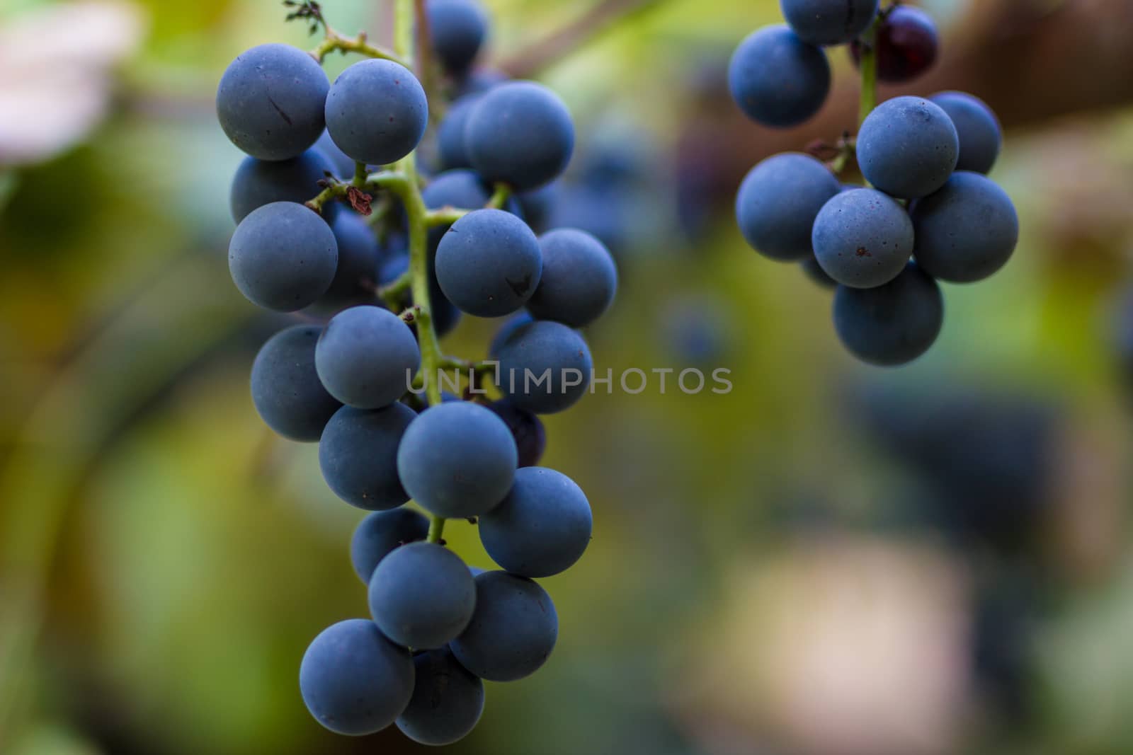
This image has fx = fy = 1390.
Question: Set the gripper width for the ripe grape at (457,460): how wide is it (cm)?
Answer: 1.5

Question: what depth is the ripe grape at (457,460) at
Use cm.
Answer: 17.6

